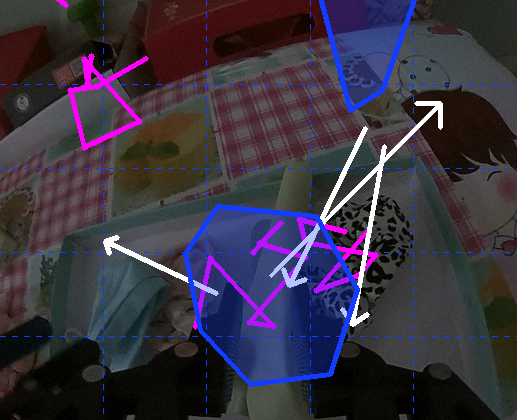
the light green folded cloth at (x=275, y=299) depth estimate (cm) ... 15.6
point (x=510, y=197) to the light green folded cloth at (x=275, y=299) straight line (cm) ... 19.1
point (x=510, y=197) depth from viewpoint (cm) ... 17.2
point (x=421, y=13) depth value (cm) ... 42.9
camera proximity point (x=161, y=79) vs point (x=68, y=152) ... point (x=68, y=152)
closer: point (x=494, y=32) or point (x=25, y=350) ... point (x=25, y=350)
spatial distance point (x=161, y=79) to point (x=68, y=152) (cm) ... 16.3
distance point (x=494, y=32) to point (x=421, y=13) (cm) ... 53.9
